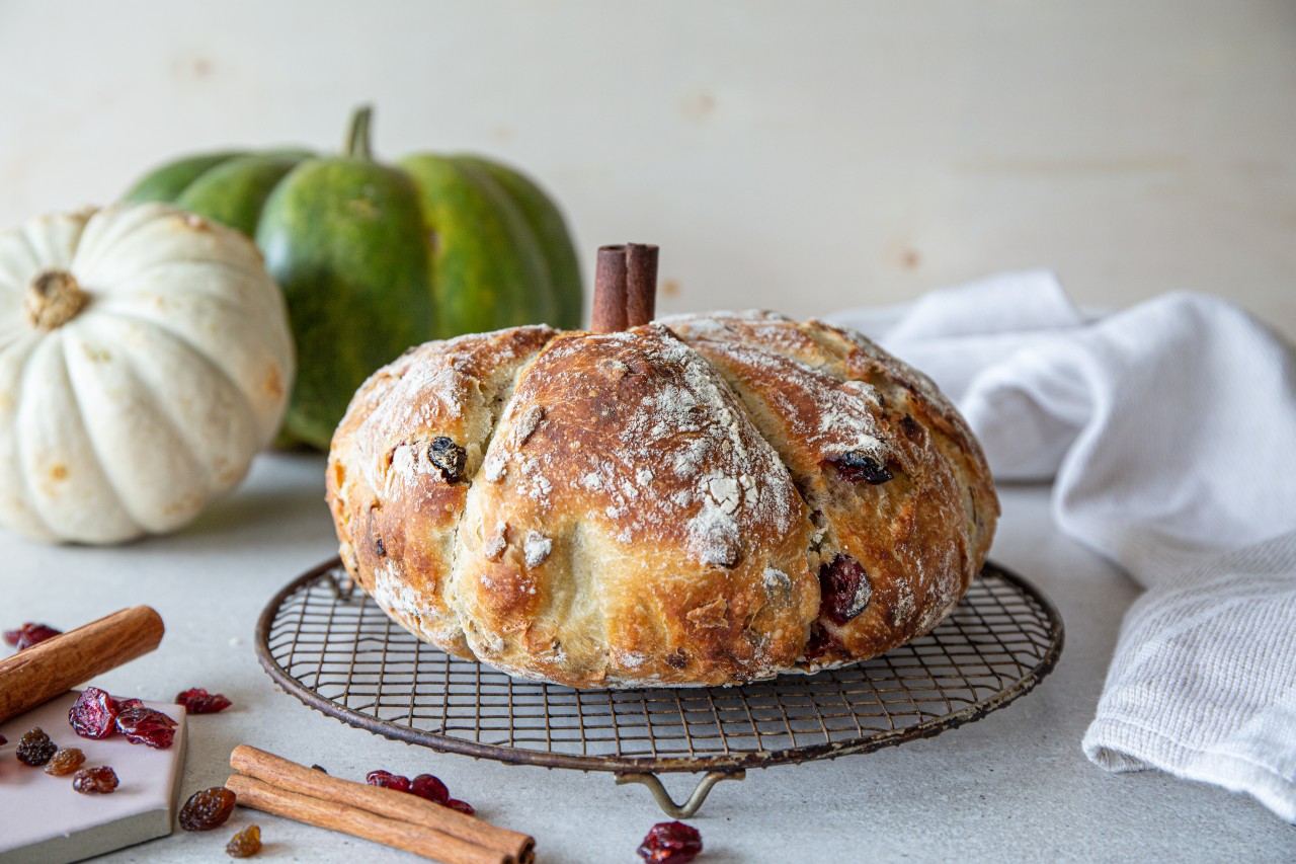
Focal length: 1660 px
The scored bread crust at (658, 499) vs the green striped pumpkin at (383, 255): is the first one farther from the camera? no
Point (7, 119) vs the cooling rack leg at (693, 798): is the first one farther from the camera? yes
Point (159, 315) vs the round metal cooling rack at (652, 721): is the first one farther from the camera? yes
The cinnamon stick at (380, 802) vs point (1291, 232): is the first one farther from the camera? no
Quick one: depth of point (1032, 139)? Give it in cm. 105.2 centimetres
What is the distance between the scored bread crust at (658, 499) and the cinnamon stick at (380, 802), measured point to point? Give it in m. 0.117 metres
